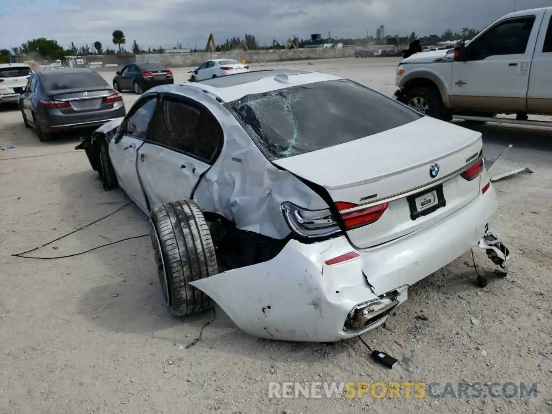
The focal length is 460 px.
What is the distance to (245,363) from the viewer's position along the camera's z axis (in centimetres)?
276

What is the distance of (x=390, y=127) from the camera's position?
331cm

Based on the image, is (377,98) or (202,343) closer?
(202,343)

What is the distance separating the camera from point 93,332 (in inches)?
126

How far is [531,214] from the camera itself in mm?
4688

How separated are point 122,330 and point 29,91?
9945 millimetres

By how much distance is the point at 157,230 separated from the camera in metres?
3.19

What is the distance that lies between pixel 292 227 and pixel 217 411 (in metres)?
1.06

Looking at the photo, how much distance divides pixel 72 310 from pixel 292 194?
2.04 m

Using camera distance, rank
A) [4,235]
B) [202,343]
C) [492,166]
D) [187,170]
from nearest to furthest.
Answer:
[202,343], [187,170], [4,235], [492,166]

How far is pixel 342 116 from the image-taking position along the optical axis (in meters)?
3.34

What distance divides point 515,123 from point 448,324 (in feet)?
18.8

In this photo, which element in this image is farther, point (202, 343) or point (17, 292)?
point (17, 292)

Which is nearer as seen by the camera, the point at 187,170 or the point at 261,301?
the point at 261,301

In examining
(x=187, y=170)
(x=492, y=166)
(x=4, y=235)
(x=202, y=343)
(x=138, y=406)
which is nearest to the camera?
(x=138, y=406)

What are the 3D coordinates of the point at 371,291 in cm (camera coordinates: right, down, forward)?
(53, 46, 253)

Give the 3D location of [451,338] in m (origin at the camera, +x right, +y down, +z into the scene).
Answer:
(1.09, 0.82, 2.85)

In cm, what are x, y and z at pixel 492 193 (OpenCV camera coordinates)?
(159, -10, 338)

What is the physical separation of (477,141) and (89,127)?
898cm

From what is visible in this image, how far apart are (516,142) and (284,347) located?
6.61 metres

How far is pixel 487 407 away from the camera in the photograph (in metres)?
2.33

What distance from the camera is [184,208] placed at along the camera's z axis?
322cm

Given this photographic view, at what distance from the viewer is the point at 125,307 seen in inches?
138
